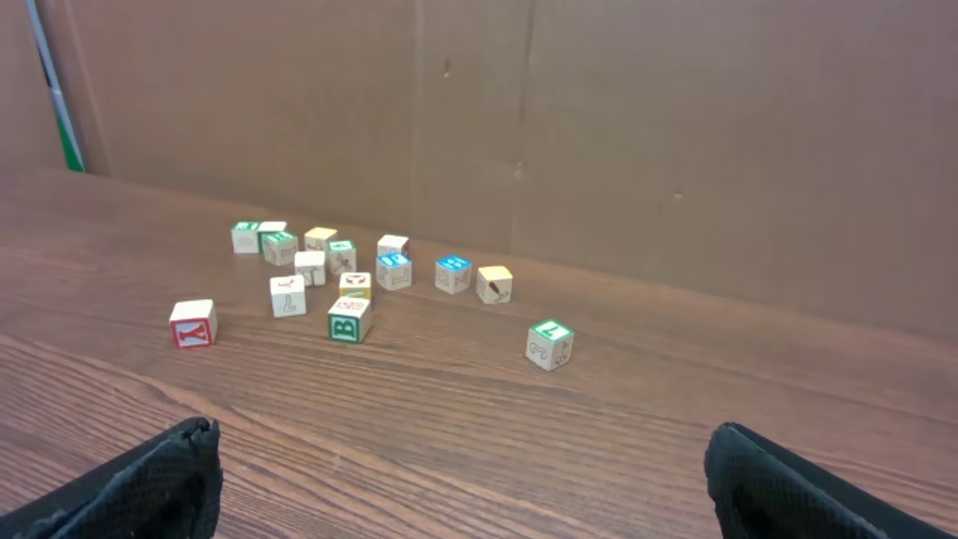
Question: With a barrier placed midway between the teal-faced cube @ (454, 268) and the small cube @ (195, 313), which side of it in the image, right or left, would the arm reach to grab the teal-faced cube @ (454, 268)?
(A) left
(B) right
Answer: B

Question: Pulling the small cube @ (195, 313) to centre it in the picture: is the trailing edge its left or right side?
(A) right
(B) left
Answer: B

